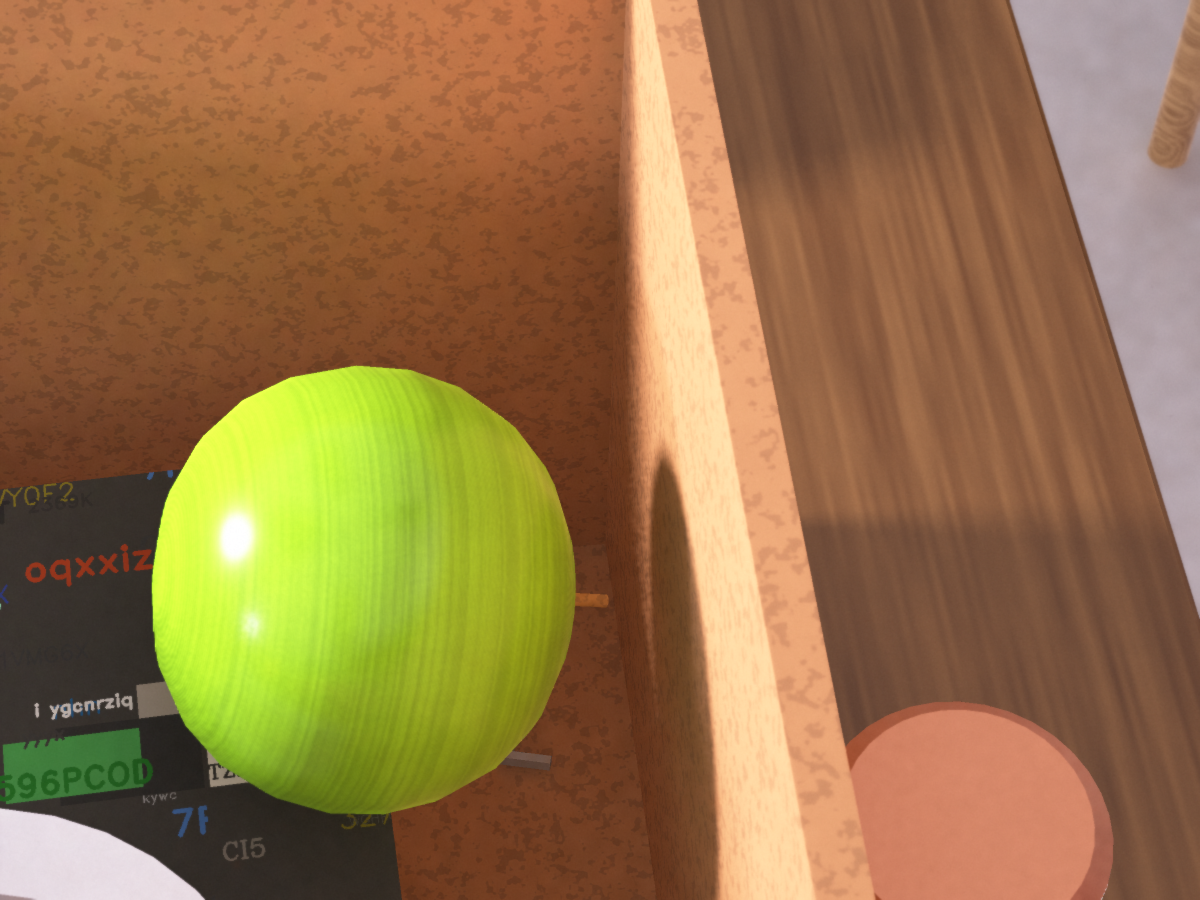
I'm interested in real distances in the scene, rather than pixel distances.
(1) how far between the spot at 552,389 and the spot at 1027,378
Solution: About 15.4cm.
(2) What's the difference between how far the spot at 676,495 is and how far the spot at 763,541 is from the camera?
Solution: About 9.2cm.
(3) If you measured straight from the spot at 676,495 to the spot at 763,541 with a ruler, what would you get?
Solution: About 9.2cm.
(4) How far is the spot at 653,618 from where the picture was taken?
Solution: About 54.2cm.
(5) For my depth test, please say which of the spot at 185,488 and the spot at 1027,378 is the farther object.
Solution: The spot at 1027,378.
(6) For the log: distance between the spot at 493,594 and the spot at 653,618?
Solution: About 9.7cm.
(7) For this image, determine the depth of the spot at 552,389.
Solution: About 59.1cm.
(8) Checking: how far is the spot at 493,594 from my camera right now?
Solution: About 45.1cm.
